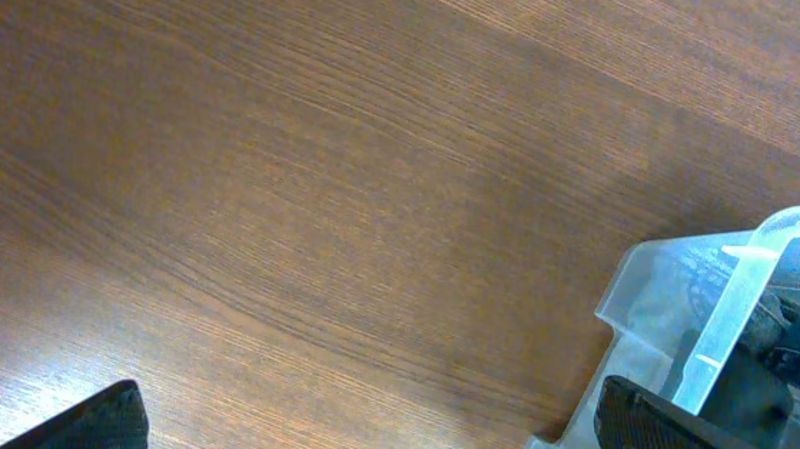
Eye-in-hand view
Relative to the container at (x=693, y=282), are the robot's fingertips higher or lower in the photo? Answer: lower
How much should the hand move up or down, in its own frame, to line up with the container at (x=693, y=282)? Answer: 2.7 inches down
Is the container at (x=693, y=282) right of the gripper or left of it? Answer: right
